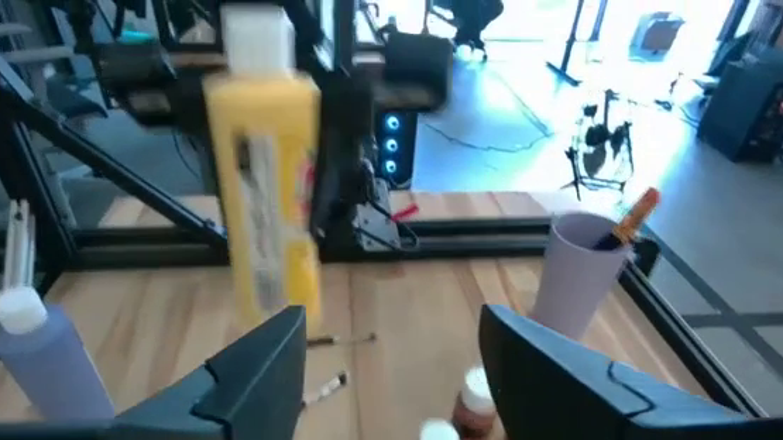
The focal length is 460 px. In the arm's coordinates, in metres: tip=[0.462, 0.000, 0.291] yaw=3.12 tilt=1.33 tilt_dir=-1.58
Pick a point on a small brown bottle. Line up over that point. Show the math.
Small brown bottle: pixel (473, 409)
Spot straight below the gripper: below the image
Gap right in the image ≈ 0.067 m
Gap up in the image ≈ 0.137 m
Image right, in the arm's axes = (cos(yaw), sin(yaw)) = (cos(3.12), sin(3.12)) = (-1.000, 0.022)
Image up, in the arm's axes = (-sin(yaw), cos(yaw)) = (-0.022, -1.000)
Move = gap right · image right + gap up · image up = 0.067 · (-1.000, 0.022) + 0.137 · (-0.022, -1.000) = (-0.070, -0.136) m
New position = tip + move = (0.462, 0.000) + (-0.070, -0.136) = (0.392, -0.136) m
Length of the move = √((-0.070)² + (-0.136)²) = 0.153 m
Lined up already (within 0.02 m)? 0.153 ≥ 0.02, so no
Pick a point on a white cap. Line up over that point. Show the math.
White cap: pixel (16, 303)
Spot straight below the gripper: below the image
Gap right in the image ≈ -0.254 m
Gap up in the image ≈ 0.158 m
Image right, in the arm's axes = (cos(yaw), sin(yaw)) = (cos(3.12), sin(3.12)) = (-1.000, 0.022)
Image up, in the arm's axes = (-sin(yaw), cos(yaw)) = (-0.022, -1.000)
Move = gap right · image right + gap up · image up = -0.254 · (-1.000, 0.022) + 0.158 · (-0.022, -1.000) = (0.251, -0.164) m
New position = tip + move = (0.462, 0.000) + (0.251, -0.164) = (0.713, -0.164) m
Length of the move = √(0.251² + (-0.164)²) = 0.300 m
Lined up already (within 0.02 m)? 0.300 ≥ 0.02, so no
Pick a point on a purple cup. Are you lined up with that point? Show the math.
Purple cup: pixel (580, 272)
Spot straight below the gripper: below the image
Gap right in the image ≈ 0.197 m
Gap up in the image ≈ 0.277 m
Image right, in the arm's axes = (cos(yaw), sin(yaw)) = (cos(3.12), sin(3.12)) = (-1.000, 0.022)
Image up, in the arm's axes = (-sin(yaw), cos(yaw)) = (-0.022, -1.000)
Move = gap right · image right + gap up · image up = 0.197 · (-1.000, 0.022) + 0.277 · (-0.022, -1.000) = (-0.203, -0.273) m
New position = tip + move = (0.462, 0.000) + (-0.203, -0.273) = (0.259, -0.273) m
Length of the move = √((-0.203)² + (-0.273)²) = 0.340 m
Lined up (within 0.02 m)? 0.340 ≥ 0.02, so no
